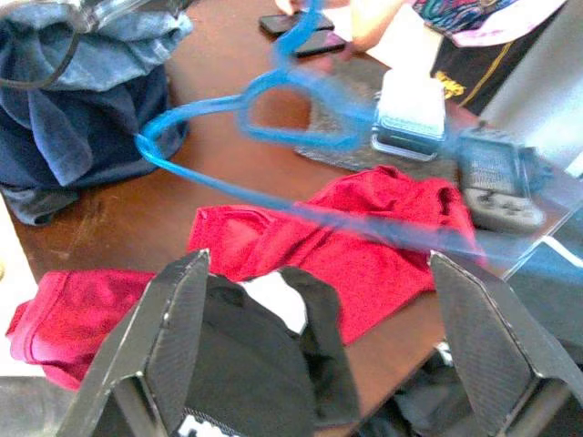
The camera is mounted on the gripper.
d(the surface at (517, 25), the surface at (138, 417)): 105 cm
the surface at (430, 129) distance from lens: 48 cm
Euclidean distance the surface at (509, 207) to the surface at (430, 129): 14 cm
nearest pick (the surface at (32, 184), the surface at (509, 207)): the surface at (32, 184)
farther of the surface at (517, 25) and the surface at (163, 298): the surface at (517, 25)
the surface at (323, 404) depth from viewpoint: 30 cm
the surface at (138, 417) depth from viewpoint: 7 cm
line length the surface at (323, 404) to the surface at (32, 184): 34 cm
